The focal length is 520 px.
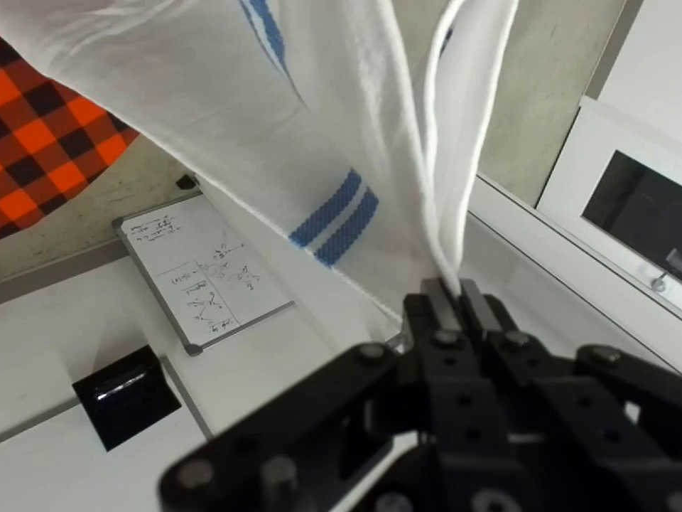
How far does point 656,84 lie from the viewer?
2546 mm

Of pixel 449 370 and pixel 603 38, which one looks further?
pixel 603 38

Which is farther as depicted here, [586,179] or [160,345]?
[586,179]

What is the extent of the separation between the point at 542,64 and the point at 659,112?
0.667 metres

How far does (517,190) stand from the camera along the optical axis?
10.208 feet

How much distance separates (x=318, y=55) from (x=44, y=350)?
5.223ft

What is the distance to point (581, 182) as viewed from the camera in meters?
3.087

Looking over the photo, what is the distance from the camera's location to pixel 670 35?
2.408 meters

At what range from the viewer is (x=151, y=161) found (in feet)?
5.581

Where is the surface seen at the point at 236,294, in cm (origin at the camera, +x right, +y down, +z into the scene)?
(-32.7, 12.1, 163.3)

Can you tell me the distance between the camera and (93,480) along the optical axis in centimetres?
125.6

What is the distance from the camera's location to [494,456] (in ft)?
0.275

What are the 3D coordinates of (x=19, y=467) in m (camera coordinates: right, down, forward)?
(-0.763, 0.503, 1.254)

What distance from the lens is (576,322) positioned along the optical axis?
132.2cm

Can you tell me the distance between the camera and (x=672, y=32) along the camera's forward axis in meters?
2.397

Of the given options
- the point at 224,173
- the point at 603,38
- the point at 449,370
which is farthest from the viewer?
the point at 603,38

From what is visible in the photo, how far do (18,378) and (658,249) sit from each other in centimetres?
304.1

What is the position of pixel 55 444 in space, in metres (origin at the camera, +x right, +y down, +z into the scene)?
(-0.705, 0.465, 1.303)

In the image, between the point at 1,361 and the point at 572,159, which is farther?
the point at 572,159

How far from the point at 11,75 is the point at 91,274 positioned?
3.673ft

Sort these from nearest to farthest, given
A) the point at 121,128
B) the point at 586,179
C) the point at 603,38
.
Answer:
the point at 121,128 → the point at 603,38 → the point at 586,179
